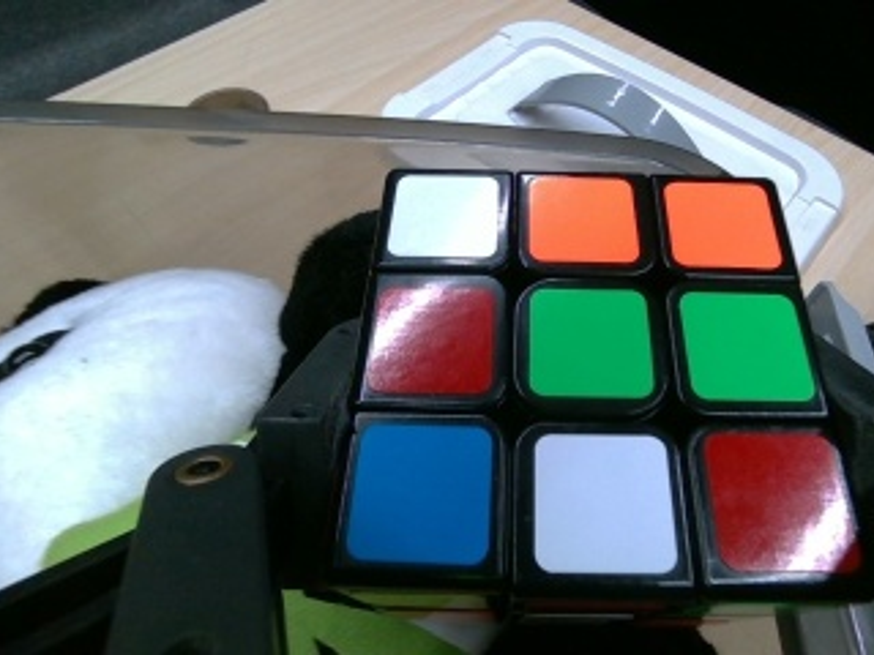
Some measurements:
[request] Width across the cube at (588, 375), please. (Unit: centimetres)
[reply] I'd say 1.7 cm.
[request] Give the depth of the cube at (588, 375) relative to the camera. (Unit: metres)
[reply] Roughly 0.078 m from the viewpoint.
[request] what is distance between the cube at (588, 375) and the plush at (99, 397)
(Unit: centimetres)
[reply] About 10.8 cm.
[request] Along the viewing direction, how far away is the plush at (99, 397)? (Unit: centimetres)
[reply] Depth: 12.4 cm.
